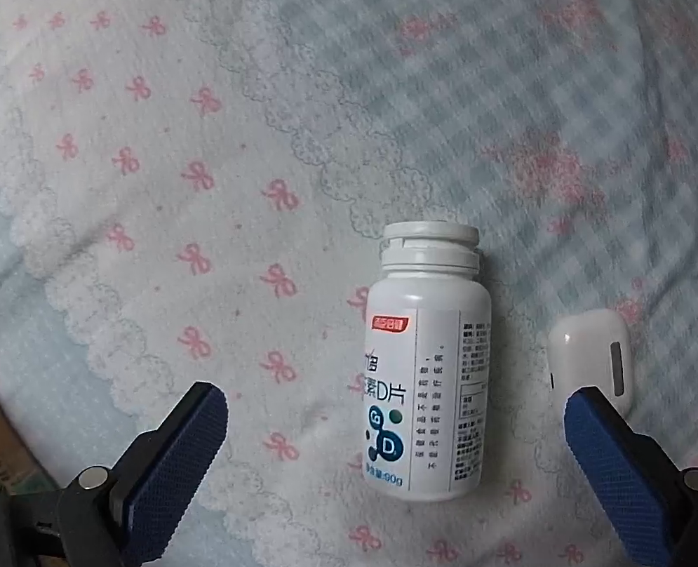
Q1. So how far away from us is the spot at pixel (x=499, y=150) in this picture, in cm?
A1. 18.7 cm, roughly.

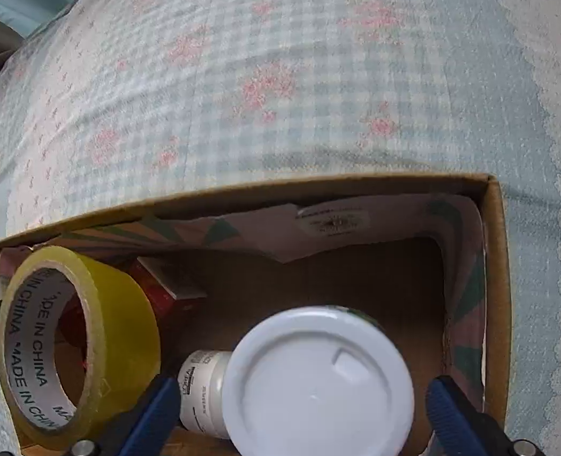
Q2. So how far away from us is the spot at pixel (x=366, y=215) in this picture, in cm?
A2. 12.9 cm, roughly.

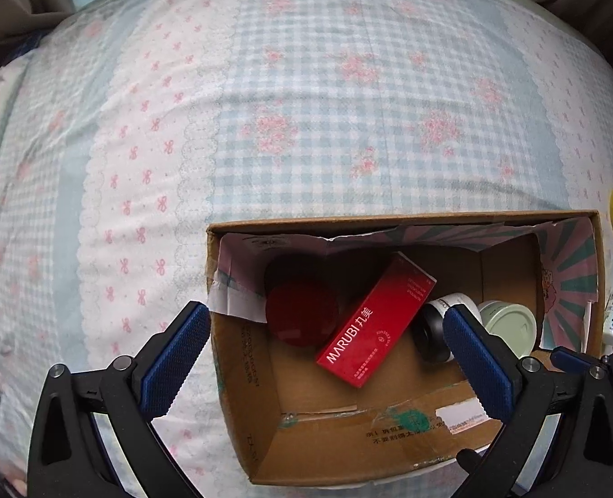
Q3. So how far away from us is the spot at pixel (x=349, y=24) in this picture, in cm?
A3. 25.0 cm, roughly.

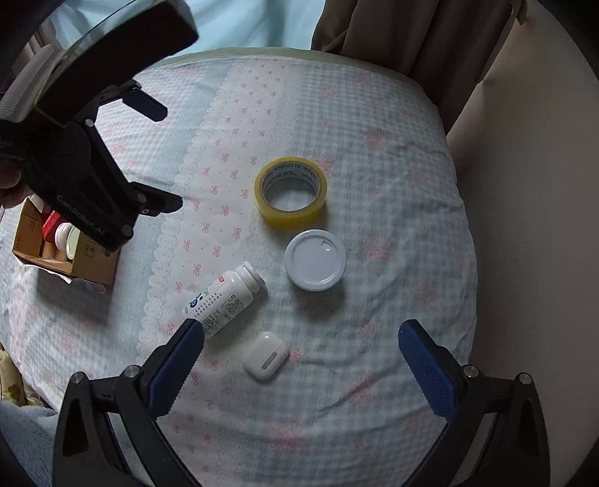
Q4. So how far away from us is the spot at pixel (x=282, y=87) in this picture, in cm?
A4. 38.3 cm, roughly.

